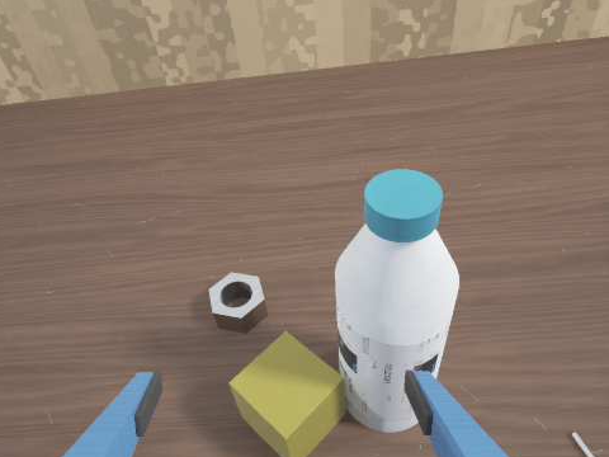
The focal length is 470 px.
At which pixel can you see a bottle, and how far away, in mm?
(393,297), 202 mm

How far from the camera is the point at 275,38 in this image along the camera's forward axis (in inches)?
23.46

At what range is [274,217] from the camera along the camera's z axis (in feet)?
1.41

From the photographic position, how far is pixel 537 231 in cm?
39.3

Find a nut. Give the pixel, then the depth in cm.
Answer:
[232, 292], 36.0 cm

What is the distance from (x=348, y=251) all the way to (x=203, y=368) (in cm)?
16.5

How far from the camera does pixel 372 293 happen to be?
205 mm

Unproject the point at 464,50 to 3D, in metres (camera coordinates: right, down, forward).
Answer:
(0.203, -0.226, 0.619)

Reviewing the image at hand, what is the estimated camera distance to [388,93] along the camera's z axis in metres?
0.57

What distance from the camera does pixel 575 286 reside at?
0.35 m

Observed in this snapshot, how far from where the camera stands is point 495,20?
59.6cm

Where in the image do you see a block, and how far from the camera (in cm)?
[289, 397], 25.7 cm

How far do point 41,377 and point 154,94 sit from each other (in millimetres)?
406

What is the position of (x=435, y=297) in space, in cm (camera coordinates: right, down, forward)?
(5.6, 3.0, 20.5)

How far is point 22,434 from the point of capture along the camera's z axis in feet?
0.98
